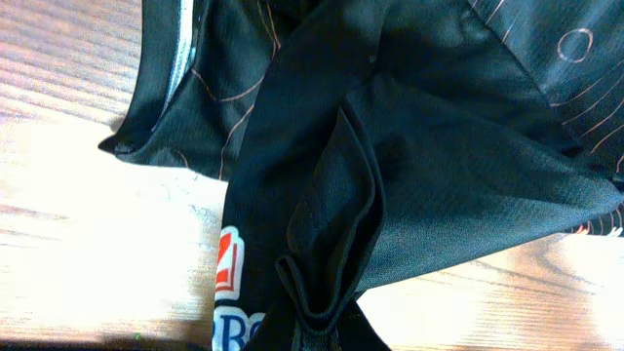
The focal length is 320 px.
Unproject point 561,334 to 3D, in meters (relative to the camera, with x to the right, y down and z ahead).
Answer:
(0.270, 0.174, 0.344)

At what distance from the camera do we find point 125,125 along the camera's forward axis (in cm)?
16.9

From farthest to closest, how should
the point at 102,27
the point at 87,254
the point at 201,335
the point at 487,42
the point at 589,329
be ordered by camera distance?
the point at 589,329, the point at 201,335, the point at 87,254, the point at 487,42, the point at 102,27

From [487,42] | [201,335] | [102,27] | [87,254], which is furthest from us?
[201,335]

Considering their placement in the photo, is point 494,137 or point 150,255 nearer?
point 494,137

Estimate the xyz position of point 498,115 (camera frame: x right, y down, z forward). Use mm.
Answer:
(113, -37, 193)

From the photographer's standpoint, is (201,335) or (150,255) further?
(201,335)

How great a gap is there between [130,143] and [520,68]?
0.732ft

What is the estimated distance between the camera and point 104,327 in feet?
0.829

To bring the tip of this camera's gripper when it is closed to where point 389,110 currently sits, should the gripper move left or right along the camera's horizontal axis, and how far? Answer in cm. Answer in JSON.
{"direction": "right", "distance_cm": 4.3}

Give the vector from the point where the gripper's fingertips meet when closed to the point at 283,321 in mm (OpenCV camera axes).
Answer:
(-5, -4, -31)

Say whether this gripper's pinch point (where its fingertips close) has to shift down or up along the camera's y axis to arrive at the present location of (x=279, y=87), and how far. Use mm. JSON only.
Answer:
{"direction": "up", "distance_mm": 79}

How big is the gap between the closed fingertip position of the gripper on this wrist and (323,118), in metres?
0.095

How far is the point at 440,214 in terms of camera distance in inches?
6.71

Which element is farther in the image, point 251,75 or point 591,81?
point 591,81

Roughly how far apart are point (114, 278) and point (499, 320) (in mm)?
350

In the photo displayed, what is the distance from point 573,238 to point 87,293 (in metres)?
0.391

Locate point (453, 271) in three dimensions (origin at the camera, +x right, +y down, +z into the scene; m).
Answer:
(0.118, 0.081, 0.268)

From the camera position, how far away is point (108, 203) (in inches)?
7.72

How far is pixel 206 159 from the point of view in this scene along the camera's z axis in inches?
6.99

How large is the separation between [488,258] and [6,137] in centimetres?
33.9

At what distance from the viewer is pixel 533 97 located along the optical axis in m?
0.194

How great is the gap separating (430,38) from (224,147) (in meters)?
0.128

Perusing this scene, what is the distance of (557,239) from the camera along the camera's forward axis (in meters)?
0.264

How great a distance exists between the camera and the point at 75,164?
0.592ft

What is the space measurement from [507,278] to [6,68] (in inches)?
14.84

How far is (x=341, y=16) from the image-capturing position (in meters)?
0.152
